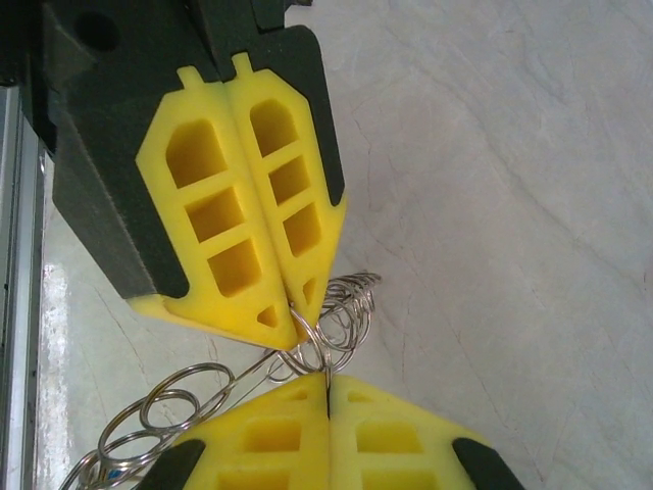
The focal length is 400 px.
From the viewpoint of this photo, point 20,349 is 21.6 cm away.
Along the camera's viewing axis, point 610,346 is 30.1 cm out.
Measured from the camera, the closer of point 80,380 and point 641,172 is point 80,380.
Measured from the camera, point 363,51 is 37.4 cm away.
The z-distance from the camera to point 159,209 is 6.8 cm.
